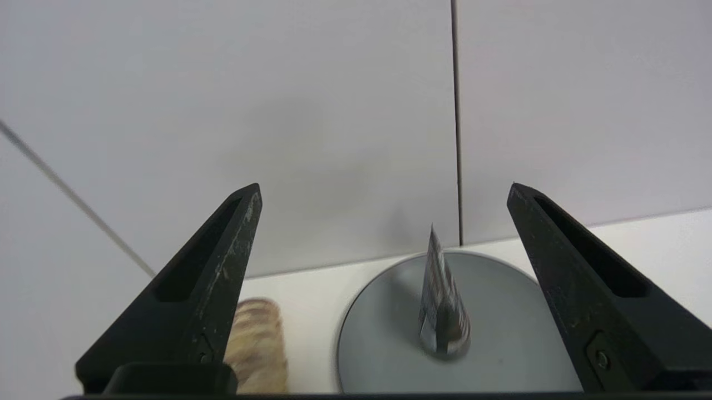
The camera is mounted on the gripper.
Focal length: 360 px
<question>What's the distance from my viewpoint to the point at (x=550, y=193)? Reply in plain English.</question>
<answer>In camera coordinates, the point at (x=550, y=193) has a depth of 395 mm.</answer>
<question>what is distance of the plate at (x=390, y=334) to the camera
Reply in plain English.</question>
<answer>From where the picture was taken, the plate at (x=390, y=334) is about 382 mm away.</answer>
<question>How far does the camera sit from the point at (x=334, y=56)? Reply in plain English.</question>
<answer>The point at (x=334, y=56) appears at a camera distance of 286 mm.</answer>
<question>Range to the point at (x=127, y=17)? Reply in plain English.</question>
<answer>The camera sees the point at (x=127, y=17) at a depth of 264 mm.</answer>
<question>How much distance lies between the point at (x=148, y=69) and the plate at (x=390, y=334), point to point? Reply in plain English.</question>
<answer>Measured point to point, the point at (x=148, y=69) and the plate at (x=390, y=334) are 337 mm apart.</answer>
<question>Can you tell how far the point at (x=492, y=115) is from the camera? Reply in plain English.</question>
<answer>In camera coordinates, the point at (x=492, y=115) has a depth of 327 mm.</answer>
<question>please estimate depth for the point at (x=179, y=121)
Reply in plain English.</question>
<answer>The range from the camera to the point at (x=179, y=121) is 324 mm.</answer>
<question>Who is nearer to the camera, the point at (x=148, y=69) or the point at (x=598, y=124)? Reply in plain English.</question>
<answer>In this photo, of the point at (x=148, y=69) and the point at (x=598, y=124), the one closer to the camera is the point at (x=148, y=69).</answer>
